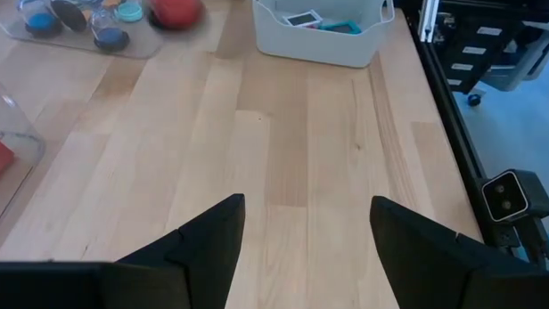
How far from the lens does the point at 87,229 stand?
28.1 centimetres

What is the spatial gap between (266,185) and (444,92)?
1.025 ft

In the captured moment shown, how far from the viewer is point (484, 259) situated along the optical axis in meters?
0.059

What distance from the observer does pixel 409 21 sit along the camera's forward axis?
542 mm

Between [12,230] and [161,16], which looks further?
[161,16]

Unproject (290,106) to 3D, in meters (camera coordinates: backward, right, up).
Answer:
(-0.392, 0.021, 0.065)

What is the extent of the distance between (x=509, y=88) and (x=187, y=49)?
4.264ft

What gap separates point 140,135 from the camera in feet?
1.145

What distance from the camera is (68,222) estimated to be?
0.932ft

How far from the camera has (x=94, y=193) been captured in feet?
0.994

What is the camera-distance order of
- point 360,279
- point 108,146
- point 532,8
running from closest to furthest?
point 360,279
point 108,146
point 532,8

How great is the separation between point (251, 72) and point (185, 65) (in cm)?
9.7

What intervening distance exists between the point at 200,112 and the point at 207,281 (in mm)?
327

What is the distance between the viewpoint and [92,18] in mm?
414

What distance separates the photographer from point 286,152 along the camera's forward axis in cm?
34.8

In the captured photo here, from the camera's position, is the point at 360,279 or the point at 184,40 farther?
the point at 184,40

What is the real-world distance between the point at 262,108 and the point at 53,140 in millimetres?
251

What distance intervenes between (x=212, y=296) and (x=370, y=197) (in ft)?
0.904

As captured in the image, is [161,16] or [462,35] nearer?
[161,16]

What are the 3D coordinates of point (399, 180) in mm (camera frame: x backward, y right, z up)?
(-336, 147, -30)

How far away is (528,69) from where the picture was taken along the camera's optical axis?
3.512 feet

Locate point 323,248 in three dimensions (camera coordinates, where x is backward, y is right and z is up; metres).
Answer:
(-0.284, 0.049, -0.093)

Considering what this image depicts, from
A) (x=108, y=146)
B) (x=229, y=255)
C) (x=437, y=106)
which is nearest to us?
(x=229, y=255)
